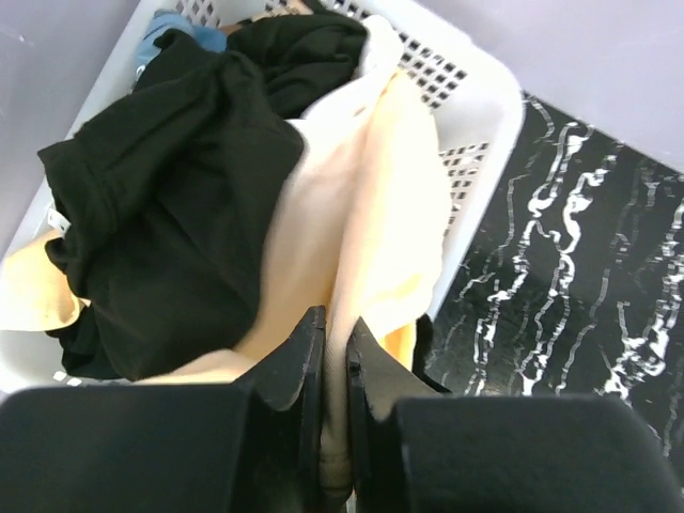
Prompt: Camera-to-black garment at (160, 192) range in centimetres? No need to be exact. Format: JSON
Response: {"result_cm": 19}

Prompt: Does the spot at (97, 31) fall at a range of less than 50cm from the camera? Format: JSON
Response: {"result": true}

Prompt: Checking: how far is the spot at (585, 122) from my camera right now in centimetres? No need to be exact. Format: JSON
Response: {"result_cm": 43}

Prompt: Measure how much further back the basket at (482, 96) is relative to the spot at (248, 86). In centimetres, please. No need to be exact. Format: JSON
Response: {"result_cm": 12}

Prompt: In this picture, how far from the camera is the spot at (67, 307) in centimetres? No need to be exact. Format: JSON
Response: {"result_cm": 25}

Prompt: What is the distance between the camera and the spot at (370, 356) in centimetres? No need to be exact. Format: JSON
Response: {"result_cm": 10}

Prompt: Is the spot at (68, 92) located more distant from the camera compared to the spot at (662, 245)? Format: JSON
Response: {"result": false}

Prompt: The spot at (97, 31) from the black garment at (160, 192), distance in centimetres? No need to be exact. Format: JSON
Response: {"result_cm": 14}

